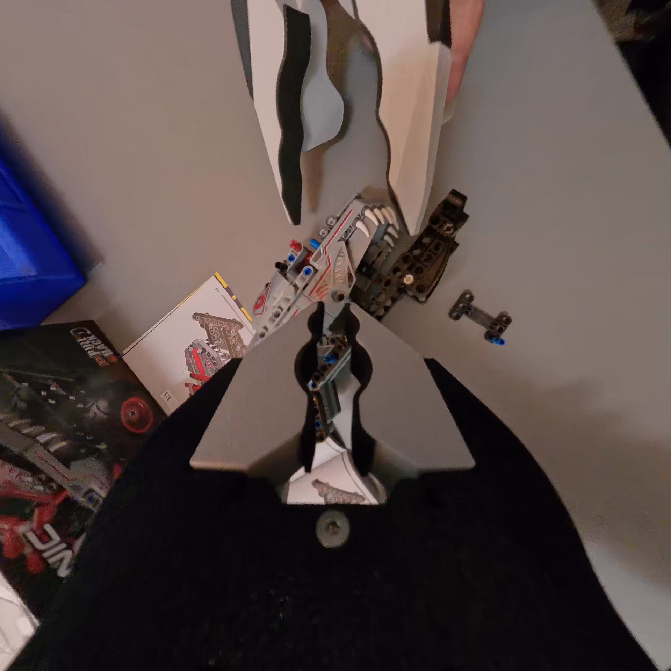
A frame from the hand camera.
The range from the camera to the grey-and-red model seen at (329,268) is 16 centimeters.
The surface at (145,526) is at a depth of 5 centimeters.
In the depth comparison of the surface at (434,178) and the surface at (85,311), the closer one is the surface at (434,178).
